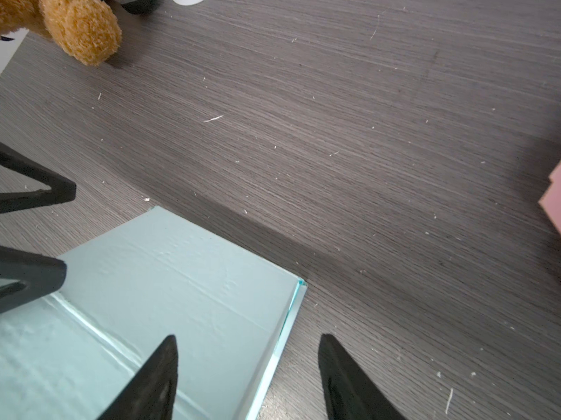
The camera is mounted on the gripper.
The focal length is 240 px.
Determine whether point <214, 137> or point <447, 152> is closer to the camera. -> Point <447, 152>
Please report the distance between the lens and point <228, 123>. -> 26.2 cm
the depth at point <177, 398>? -> 9.4 cm
